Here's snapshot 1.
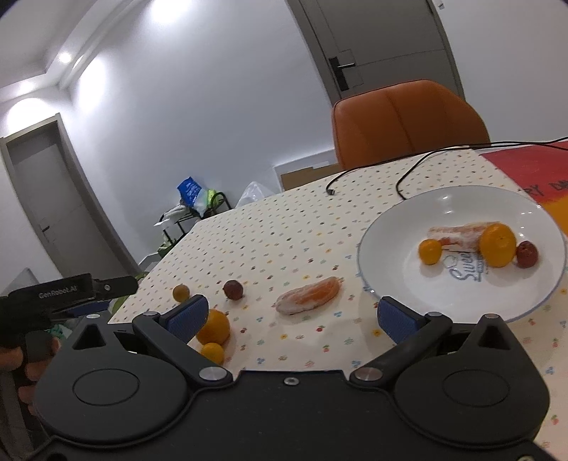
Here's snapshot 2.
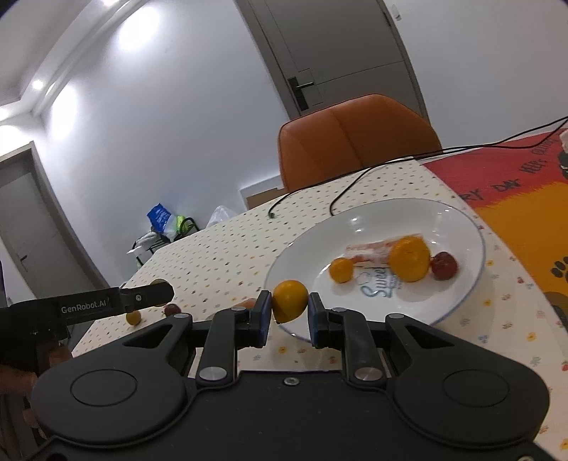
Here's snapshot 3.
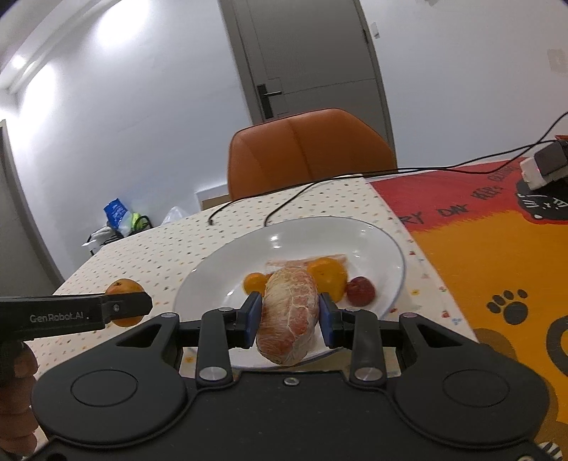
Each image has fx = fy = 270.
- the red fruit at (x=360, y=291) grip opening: 2.4cm.
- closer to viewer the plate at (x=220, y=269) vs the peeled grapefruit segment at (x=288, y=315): The peeled grapefruit segment.
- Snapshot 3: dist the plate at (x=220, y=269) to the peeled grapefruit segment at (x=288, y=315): 18.3cm.
